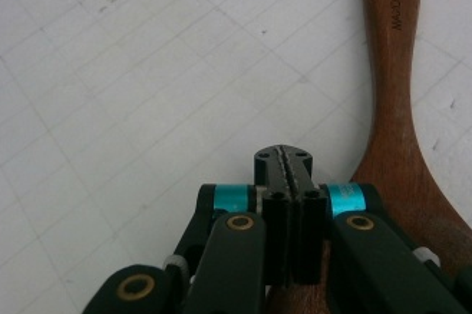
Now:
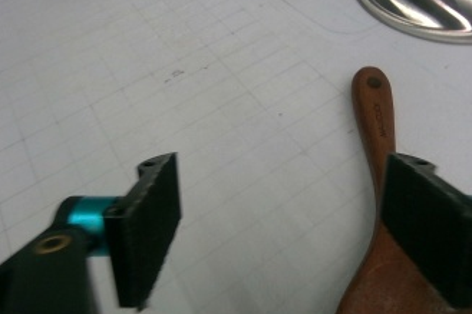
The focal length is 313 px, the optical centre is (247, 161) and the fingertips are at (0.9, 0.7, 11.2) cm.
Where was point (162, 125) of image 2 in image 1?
[101, 69]
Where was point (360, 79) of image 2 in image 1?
out of view
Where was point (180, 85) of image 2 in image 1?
[120, 12]
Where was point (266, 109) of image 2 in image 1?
[243, 27]
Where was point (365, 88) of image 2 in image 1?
out of view
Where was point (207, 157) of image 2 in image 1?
[167, 104]
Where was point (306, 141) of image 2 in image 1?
[305, 62]
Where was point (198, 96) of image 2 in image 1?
[147, 23]
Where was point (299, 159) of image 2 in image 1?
[298, 90]
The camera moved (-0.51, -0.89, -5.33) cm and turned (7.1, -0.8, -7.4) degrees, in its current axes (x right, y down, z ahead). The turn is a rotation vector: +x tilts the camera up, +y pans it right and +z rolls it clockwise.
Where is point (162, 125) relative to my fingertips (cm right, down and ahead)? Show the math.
Match in image 1: (101, 69)
Lens distortion: small
Without the rotation = (101, 69) rotated by (-7.1, 0.8, 7.4) degrees = (121, 93)
Disparity in x = 121 - 162 = -41 px
Pixels from centre = 121 - 247 = -126 px
Depth = (focal length × move right - pixels from centre × move ahead) / disparity = (313 × (-0.51) - (-126) × (-5.33)) / (-41) = (-159.63 - 671.58) / (-41) = -831.21 / (-41) = 20.3 cm
Right of the camera = (x - centre x) × depth / focal length = (162 - 247) × 20.3 / 313 = -5.5 cm
Down from the camera = (y - centre y) × depth / focal length = (125 - 161) × 20.3 / 313 = -2.3 cm
Offset = (right, down, depth) - fingertips = (-5.5, -2.3, 20.3) - (0.9, 0.7, 11.2) = (-6.4, -3.0, 9.1) cm
Between the fingers? no
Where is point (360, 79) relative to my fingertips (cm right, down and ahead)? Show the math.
Match in image 1: out of view, so can't triangulate
Estimated depth ≈ 19.2 cm
Right of the camera = (x - centre x) × depth / focal length = (360 - 247) × 19.2 / 313 = 6.9 cm
Down from the camera = (y - centre y) × depth / focal length = (79 - 161) × 19.2 / 313 = -5.0 cm
Offset = (right, down, depth) - fingertips = (6.9, -5.0, 19.2) - (0.9, 0.7, 11.2) = (6.0, -5.7, 8.0) cm
Between the fingers? no
